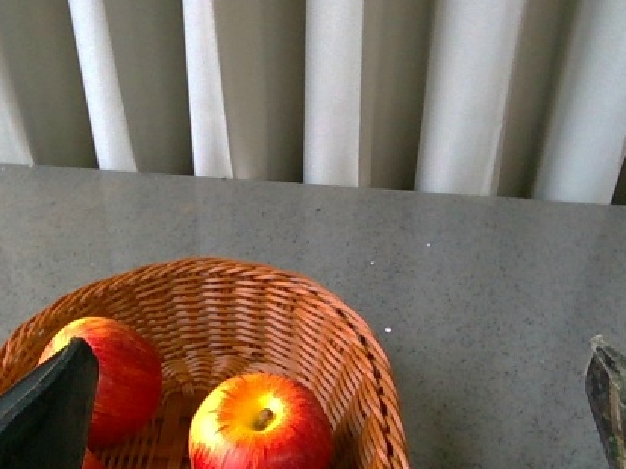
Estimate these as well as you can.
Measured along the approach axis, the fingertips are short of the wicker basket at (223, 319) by 26.9 cm.
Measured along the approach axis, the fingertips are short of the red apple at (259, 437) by 12.4 cm.
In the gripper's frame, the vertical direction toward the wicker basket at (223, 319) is down.
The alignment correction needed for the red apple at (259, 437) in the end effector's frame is 1.9 cm left and 16.0 cm down.
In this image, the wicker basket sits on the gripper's left.
